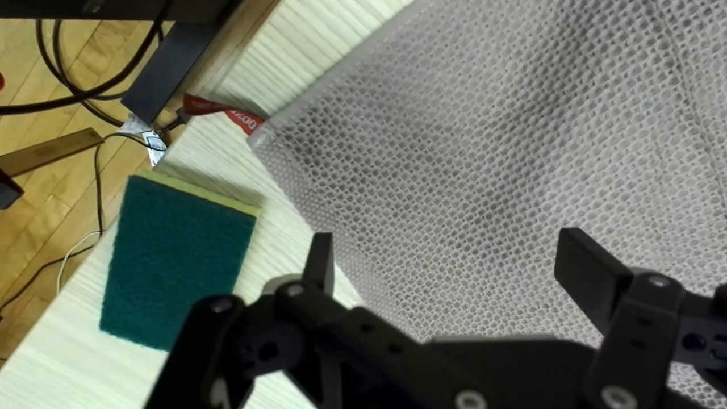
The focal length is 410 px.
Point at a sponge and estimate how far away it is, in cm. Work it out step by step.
Location: (185, 226)
Edge pixels: (114, 246), (232, 287)
Apparent size = √((232 - 114)² + (287 - 246)²) = 125 px
Actual size ≈ 6.9 cm
Distance = focal length · actual size / apparent size = 410 · 6.9 / 125 = 22.6 cm
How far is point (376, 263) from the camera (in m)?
0.258
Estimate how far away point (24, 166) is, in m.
0.317
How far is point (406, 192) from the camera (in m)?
0.239
